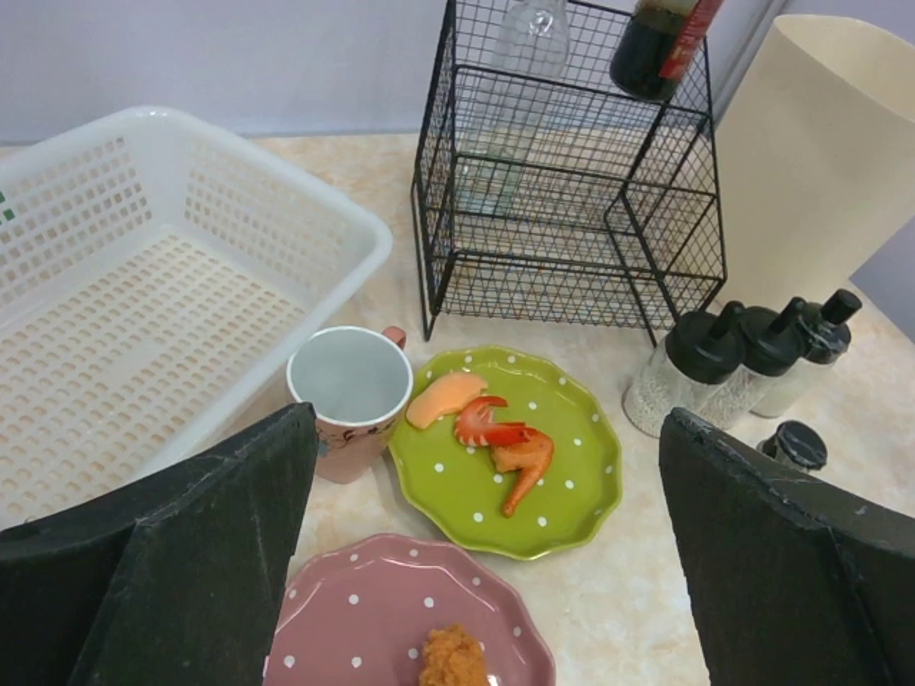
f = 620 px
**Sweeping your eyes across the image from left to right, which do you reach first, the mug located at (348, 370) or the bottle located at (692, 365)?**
the mug

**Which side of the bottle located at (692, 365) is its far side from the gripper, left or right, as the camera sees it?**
right

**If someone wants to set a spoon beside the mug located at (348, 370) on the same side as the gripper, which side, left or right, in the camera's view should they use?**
right

